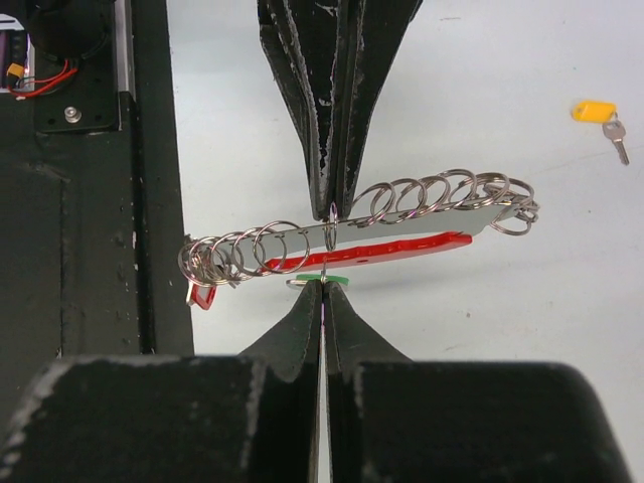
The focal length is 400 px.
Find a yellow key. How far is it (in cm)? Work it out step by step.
Position in the image: (589, 111)
Edge pixels: (573, 110), (614, 113)
Span in pixels = √((614 - 573)² + (113 - 110)²) = 41 px
Physical span ≈ 4.5 cm
Distance = focal length · physical span / span in pixels = 400 · 4.5 / 41 = 43.9 cm
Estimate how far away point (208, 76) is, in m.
0.399
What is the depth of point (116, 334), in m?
0.325
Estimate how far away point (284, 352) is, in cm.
8.1
